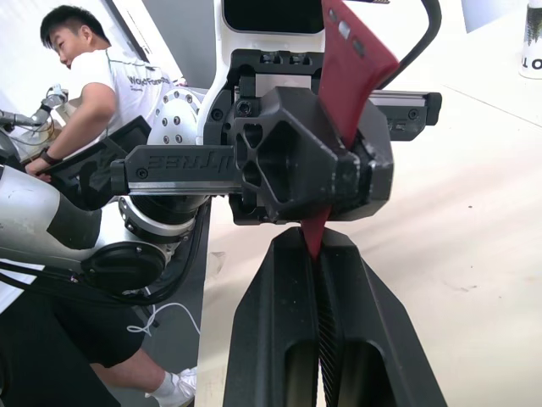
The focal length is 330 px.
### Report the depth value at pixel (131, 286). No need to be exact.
~0.29m.

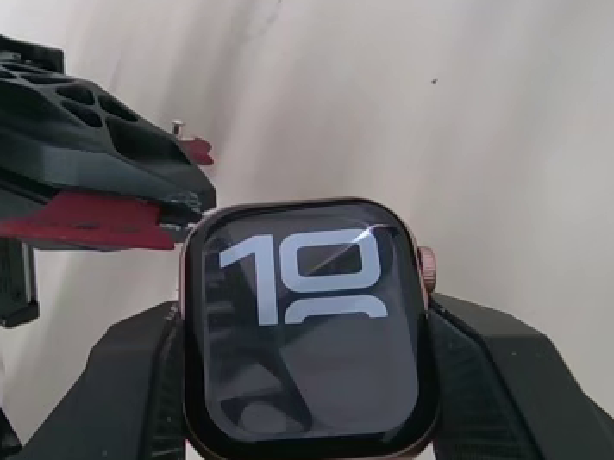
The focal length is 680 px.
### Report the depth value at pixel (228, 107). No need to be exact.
~0.28m.

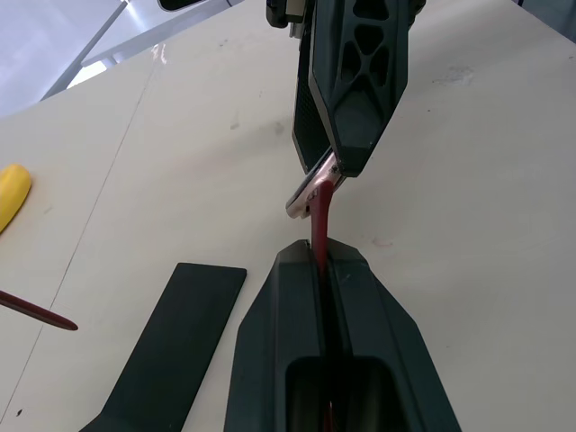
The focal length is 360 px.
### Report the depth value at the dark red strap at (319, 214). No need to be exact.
~0.09m.

